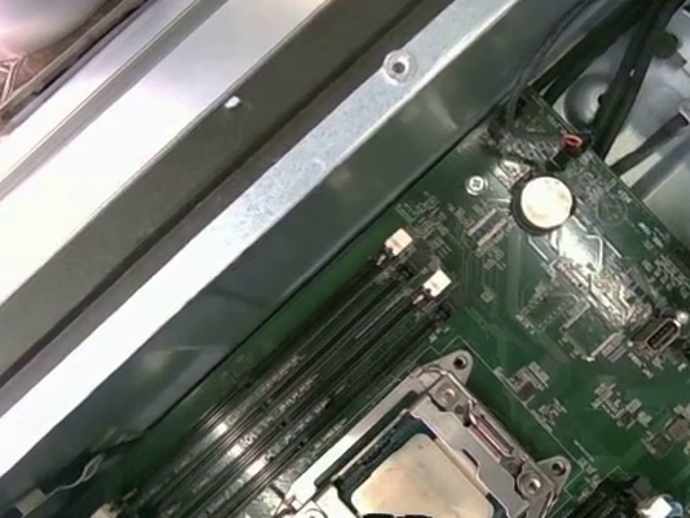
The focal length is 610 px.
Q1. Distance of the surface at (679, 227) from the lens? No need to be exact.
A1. 25 cm

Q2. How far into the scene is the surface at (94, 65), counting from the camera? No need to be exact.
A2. 28 cm

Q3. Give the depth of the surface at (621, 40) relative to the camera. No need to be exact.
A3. 26 cm

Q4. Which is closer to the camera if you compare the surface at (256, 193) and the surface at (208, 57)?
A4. The surface at (256, 193)

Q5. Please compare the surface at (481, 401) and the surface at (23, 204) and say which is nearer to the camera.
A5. The surface at (481, 401)

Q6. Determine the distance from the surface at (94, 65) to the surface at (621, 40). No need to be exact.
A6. 23 cm

